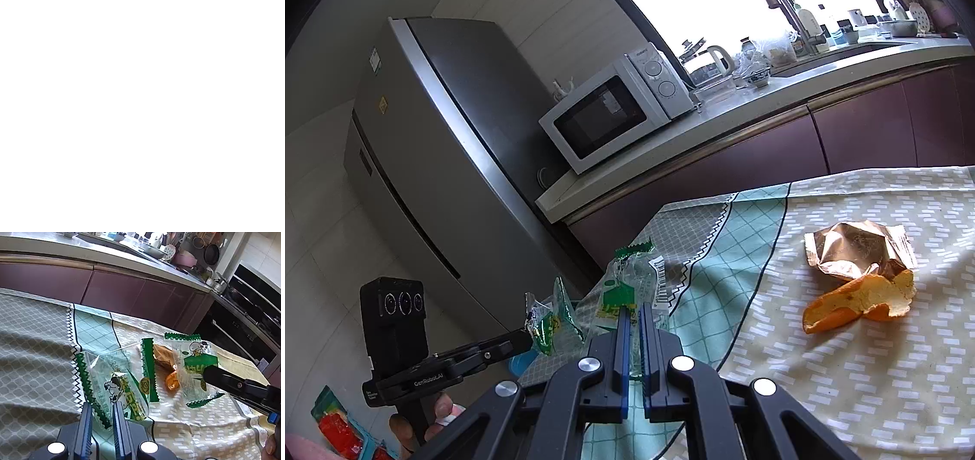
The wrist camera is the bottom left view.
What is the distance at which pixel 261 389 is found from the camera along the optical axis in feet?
0.546

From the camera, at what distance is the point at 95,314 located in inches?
16.25

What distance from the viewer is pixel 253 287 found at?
1.911 metres

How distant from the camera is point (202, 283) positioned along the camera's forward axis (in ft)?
5.935

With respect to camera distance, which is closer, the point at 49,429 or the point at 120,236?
the point at 49,429

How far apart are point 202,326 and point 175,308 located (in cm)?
54.9

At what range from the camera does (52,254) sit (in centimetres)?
51.7

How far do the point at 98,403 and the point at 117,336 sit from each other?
0.286m

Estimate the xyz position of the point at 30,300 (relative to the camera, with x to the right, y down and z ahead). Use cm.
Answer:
(-20.3, -9.0, 33.9)

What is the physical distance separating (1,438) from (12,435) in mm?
11

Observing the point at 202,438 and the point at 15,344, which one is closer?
the point at 15,344

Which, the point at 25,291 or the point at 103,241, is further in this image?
the point at 103,241

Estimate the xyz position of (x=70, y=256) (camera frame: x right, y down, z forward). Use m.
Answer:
(-0.206, -0.283, 0.571)

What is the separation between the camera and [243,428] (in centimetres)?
37.8

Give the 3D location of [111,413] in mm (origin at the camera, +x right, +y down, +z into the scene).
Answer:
(-17, 41, 122)

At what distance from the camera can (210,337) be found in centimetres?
184.6

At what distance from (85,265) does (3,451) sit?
63.7cm

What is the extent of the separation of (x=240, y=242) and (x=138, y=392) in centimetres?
244.8

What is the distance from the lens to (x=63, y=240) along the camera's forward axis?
575mm

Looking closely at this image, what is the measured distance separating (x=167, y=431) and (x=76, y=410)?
13.0 centimetres

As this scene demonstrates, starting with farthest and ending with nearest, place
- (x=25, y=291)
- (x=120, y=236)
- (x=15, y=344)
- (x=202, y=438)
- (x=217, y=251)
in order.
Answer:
(x=217, y=251)
(x=120, y=236)
(x=25, y=291)
(x=202, y=438)
(x=15, y=344)

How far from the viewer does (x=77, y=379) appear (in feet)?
0.842

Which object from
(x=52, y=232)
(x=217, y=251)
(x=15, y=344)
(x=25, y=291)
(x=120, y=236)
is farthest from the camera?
(x=217, y=251)
